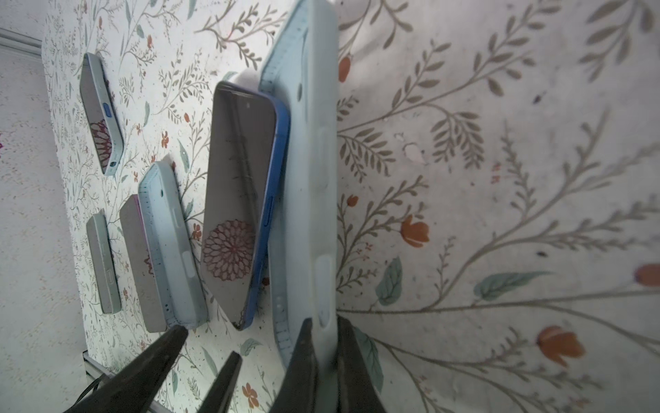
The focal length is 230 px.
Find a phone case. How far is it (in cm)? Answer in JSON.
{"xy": [97, 231], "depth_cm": 35.6}
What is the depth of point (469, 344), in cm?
9.2
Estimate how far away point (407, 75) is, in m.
0.097
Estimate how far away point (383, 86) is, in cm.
10.3
